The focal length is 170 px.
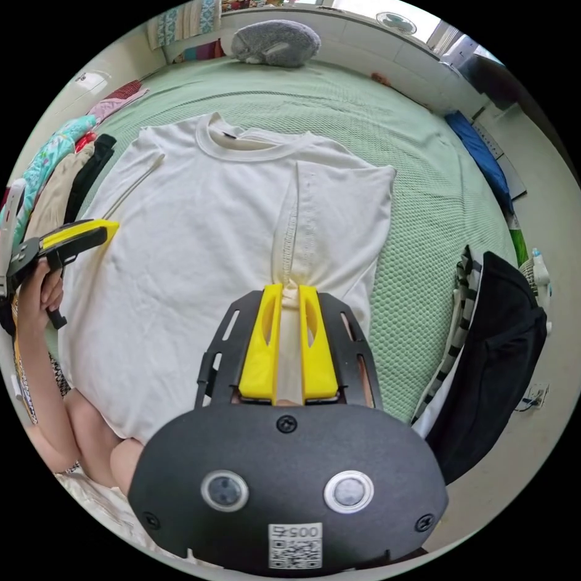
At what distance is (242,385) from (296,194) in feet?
0.584

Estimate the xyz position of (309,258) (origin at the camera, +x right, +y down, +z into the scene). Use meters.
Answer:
(0.017, -0.029, 0.153)

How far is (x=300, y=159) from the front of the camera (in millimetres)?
179

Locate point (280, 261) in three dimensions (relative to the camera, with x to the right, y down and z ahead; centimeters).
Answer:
(-0.9, -2.6, 15.1)

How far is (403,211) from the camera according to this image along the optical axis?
0.178m

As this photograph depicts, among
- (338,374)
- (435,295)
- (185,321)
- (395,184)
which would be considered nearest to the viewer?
(338,374)

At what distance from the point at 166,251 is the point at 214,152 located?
0.474 ft

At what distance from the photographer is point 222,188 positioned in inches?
6.46

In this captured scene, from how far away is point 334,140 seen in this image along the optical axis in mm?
183

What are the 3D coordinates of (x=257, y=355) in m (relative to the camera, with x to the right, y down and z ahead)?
(-0.015, 0.028, 0.072)

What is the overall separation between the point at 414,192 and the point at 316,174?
15.4cm

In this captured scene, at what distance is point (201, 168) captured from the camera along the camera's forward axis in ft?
0.549

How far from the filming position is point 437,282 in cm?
16.5

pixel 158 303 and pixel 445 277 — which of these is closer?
pixel 158 303

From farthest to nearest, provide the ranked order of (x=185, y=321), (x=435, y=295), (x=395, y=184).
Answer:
(x=395, y=184)
(x=435, y=295)
(x=185, y=321)

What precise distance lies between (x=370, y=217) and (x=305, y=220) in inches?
2.93

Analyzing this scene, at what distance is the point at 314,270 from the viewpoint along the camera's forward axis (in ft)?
0.499

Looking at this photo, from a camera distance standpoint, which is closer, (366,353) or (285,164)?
(366,353)

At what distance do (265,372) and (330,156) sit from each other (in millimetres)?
251

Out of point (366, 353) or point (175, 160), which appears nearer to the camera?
point (366, 353)

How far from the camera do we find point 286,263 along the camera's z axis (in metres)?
0.151

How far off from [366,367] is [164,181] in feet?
0.919

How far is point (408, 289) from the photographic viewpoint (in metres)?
0.159
